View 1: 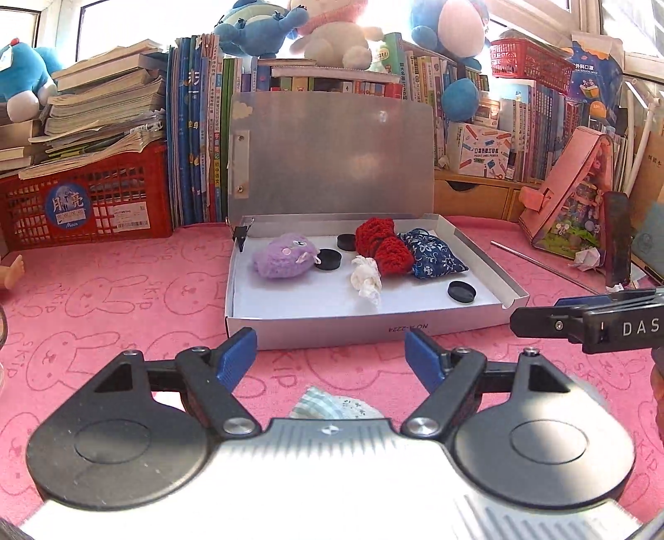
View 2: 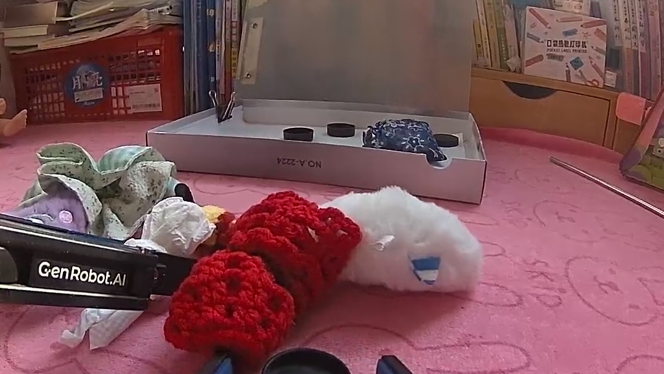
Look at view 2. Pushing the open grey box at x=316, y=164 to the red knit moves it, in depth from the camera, closer
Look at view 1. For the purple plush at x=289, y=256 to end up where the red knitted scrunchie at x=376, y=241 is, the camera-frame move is 3.8 in to the right, 0.7 in up and 1.5 in forward.
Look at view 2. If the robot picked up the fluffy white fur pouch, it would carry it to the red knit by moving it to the left in the frame.
